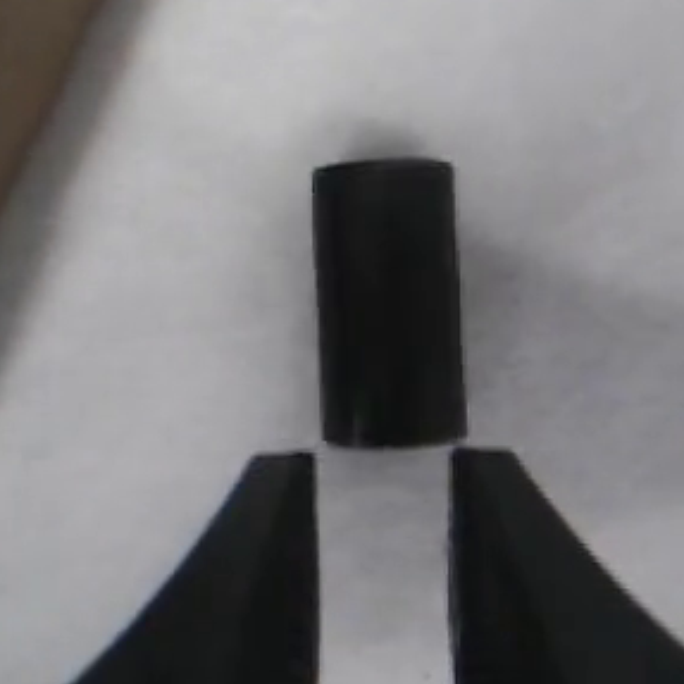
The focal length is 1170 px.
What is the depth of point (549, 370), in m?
0.15
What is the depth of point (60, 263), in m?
0.15
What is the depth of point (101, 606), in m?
0.15
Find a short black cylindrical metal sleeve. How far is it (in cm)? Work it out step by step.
Pixel: (382, 215)
Edge pixels: (380, 160), (396, 447)
Apparent size = sqrt((396 - 380)^2 + (447 - 160)^2) = 287 px
Real size ≈ 3.4 cm
Distance = focal length * real size / apparent size = 1170 * 3.4 / 287 = 13.9 cm
